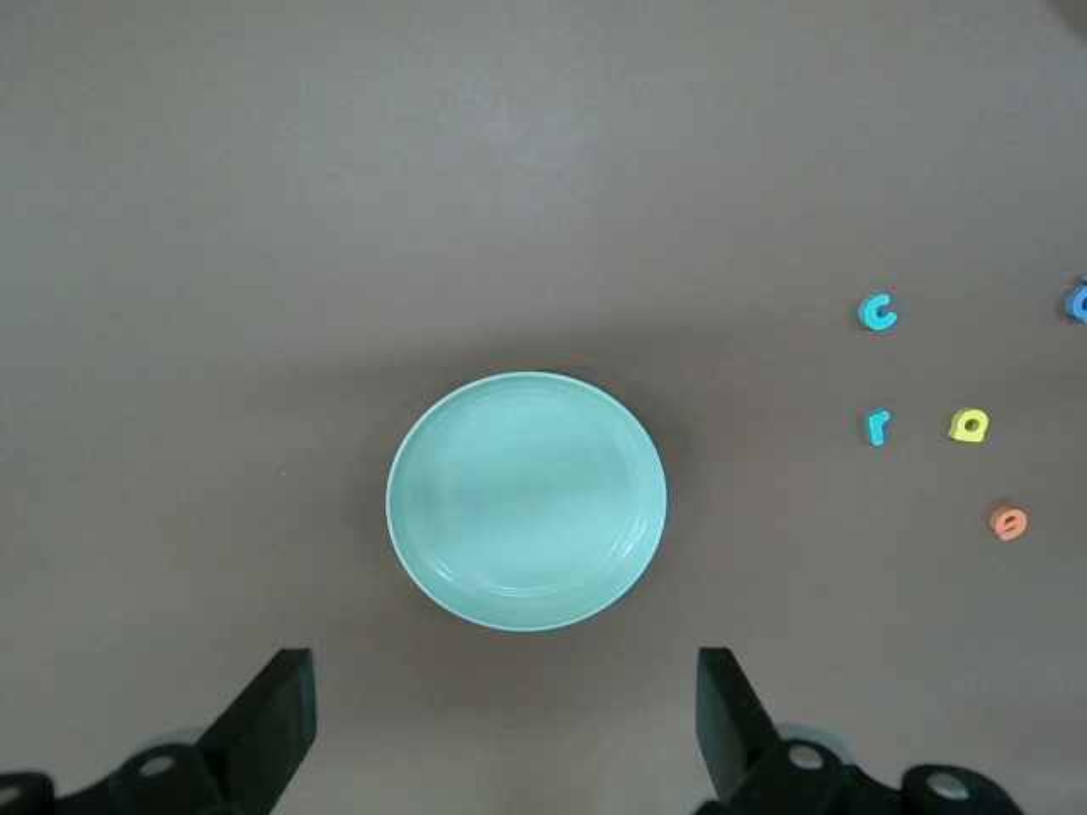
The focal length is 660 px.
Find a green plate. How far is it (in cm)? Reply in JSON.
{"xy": [527, 500], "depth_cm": 48.3}
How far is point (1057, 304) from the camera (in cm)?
47.7
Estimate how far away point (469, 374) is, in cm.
46.1
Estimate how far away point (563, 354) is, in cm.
46.1
